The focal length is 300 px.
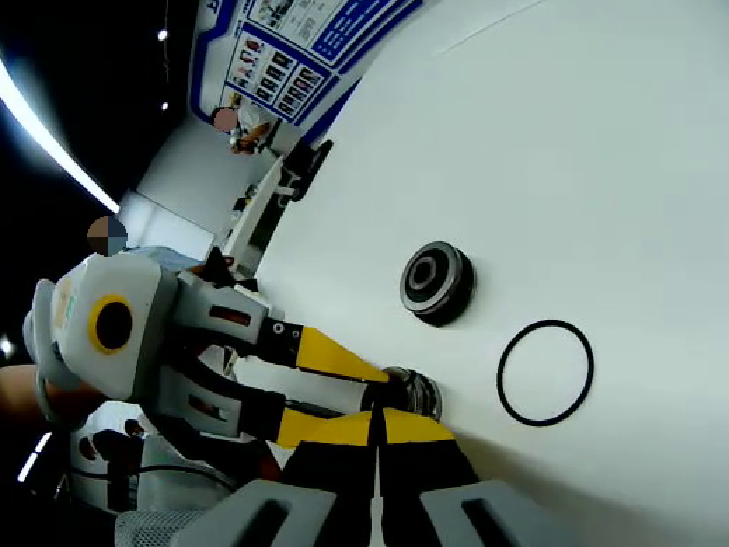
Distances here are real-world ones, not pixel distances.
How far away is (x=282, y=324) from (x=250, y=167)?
4.223 meters

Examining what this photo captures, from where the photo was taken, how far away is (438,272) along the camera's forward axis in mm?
147

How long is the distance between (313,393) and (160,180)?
4.566 m

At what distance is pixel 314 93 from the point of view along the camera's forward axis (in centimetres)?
268.4

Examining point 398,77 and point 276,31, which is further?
point 276,31

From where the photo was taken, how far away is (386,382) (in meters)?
0.139

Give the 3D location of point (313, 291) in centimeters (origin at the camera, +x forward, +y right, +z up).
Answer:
(32.8, -5.7, -2.0)

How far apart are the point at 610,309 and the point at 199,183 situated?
14.829 ft

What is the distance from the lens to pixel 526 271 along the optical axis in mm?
126

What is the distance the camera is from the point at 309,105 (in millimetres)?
2902

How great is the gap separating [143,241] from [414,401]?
4.515m

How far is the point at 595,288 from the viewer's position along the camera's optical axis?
0.093 metres

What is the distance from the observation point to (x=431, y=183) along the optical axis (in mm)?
228

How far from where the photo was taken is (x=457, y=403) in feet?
0.413

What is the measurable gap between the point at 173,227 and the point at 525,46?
14.460 ft

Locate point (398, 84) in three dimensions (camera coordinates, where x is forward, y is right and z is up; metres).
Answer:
(0.446, 0.058, 0.334)

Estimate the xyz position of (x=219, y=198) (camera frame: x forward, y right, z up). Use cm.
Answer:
(377.1, -207.1, 105.8)

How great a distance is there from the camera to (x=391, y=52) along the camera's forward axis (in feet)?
2.278

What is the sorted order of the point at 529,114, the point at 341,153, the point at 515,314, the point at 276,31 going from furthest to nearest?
the point at 276,31
the point at 341,153
the point at 529,114
the point at 515,314

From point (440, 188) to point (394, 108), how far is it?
261 millimetres

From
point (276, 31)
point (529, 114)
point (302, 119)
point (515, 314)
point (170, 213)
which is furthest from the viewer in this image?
point (170, 213)

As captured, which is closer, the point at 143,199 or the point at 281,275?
the point at 281,275

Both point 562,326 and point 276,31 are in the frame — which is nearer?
point 562,326
